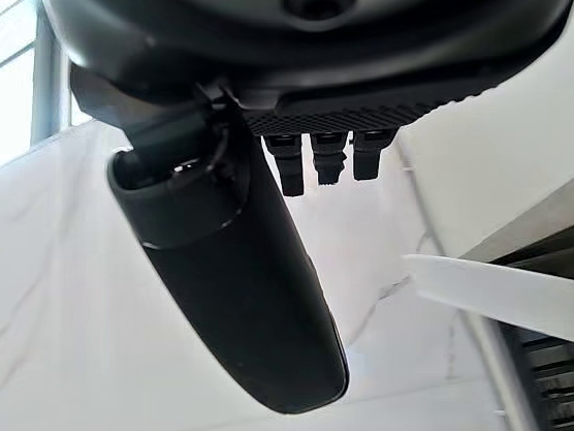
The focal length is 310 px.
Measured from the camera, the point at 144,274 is 68.8 centimetres away.
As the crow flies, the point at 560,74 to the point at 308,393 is 26.7 centimetres.
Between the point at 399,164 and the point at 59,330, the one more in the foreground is the point at 399,164.
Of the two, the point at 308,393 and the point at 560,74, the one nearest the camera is the point at 308,393.
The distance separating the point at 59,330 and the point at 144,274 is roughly 27.1 centimetres.
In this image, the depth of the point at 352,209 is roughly 59.0 centimetres.
